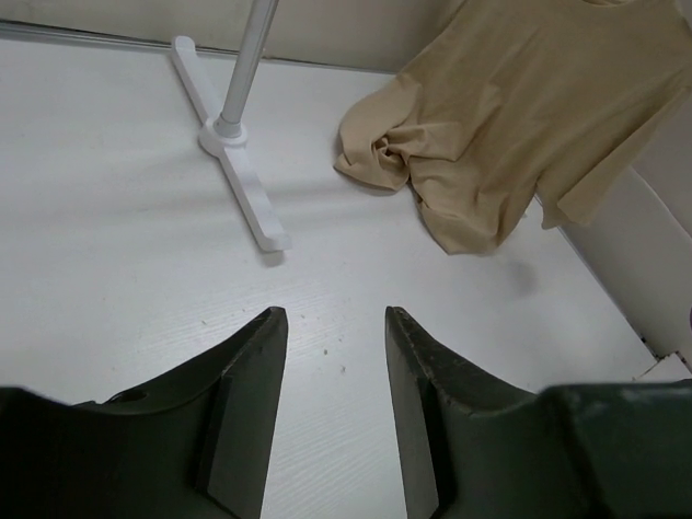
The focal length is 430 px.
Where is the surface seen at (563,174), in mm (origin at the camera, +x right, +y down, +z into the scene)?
(324, -126, 632)

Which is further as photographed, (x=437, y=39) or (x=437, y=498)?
(x=437, y=39)

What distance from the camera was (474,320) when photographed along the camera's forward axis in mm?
587

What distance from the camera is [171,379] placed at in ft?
0.28

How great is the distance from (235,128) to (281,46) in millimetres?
295

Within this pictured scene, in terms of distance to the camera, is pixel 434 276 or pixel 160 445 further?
pixel 434 276

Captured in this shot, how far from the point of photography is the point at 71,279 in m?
0.40

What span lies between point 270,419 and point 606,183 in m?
0.62

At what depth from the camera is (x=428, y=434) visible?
0.07 metres

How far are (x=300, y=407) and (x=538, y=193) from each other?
1.609 feet

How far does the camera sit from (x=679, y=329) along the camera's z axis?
2.375 feet

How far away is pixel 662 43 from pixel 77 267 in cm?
71.1

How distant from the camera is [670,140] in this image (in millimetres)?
694

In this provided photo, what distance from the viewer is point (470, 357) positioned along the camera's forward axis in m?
0.55

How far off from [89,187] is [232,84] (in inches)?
7.62

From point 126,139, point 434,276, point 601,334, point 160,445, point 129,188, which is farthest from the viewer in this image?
point 601,334

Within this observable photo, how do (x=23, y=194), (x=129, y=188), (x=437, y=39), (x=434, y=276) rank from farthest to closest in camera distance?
(x=437, y=39)
(x=434, y=276)
(x=129, y=188)
(x=23, y=194)

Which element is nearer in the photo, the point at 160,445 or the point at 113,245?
the point at 160,445

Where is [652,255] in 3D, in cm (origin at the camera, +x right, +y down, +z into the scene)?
(53.8, -0.7, 74.0)

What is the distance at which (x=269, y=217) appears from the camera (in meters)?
0.51

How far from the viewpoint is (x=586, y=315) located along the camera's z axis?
0.70m

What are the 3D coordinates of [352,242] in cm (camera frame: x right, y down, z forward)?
(0.8, -2.2, 57.1)

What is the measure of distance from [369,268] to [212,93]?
319 mm
